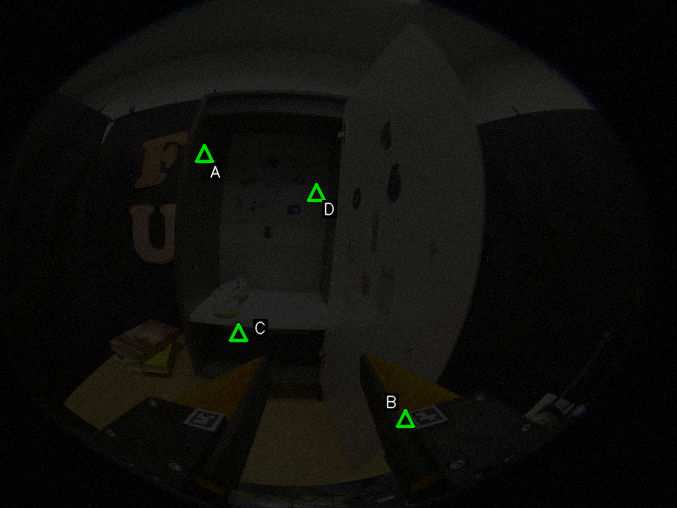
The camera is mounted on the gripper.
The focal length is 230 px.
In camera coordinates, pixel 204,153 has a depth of 0.460 metres.
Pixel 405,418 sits 0.065 metres from the camera.
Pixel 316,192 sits 0.734 metres from the camera.
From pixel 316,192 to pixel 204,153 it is 0.385 metres.
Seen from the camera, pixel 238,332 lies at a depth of 0.691 metres.
